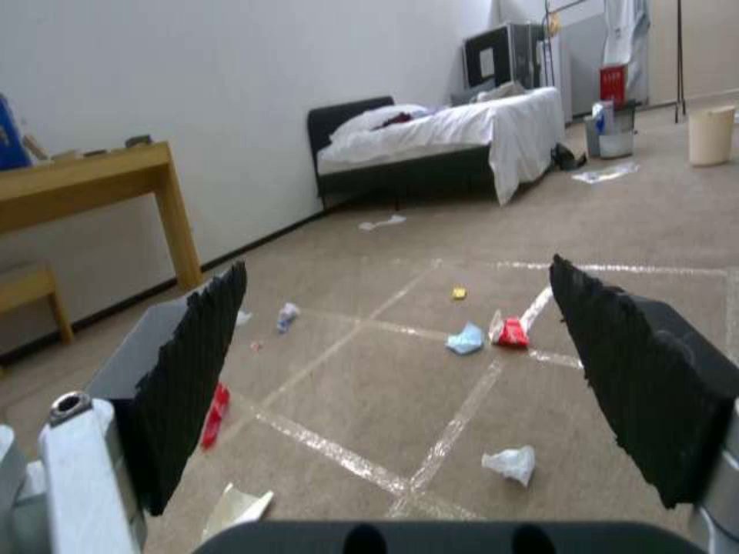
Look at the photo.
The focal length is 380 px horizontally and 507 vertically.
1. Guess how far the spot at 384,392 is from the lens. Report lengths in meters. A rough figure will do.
1.12m
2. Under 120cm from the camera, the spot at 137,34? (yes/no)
no
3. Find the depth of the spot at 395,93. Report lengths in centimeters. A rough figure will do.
478cm
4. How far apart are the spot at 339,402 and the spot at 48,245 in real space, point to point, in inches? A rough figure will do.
91in
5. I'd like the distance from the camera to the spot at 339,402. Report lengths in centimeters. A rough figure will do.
112cm
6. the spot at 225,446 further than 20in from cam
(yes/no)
yes
